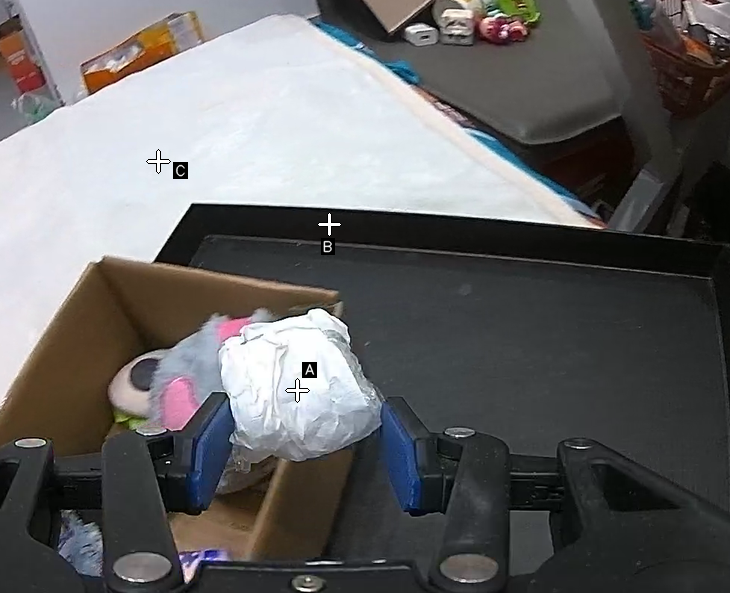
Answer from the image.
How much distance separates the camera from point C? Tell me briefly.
About 21.7 inches from the camera.
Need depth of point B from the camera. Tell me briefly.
It's about 16.3 inches away.
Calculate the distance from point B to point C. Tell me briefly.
It comes to 9.9 inches.
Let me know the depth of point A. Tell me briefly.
5.3 inches or so.
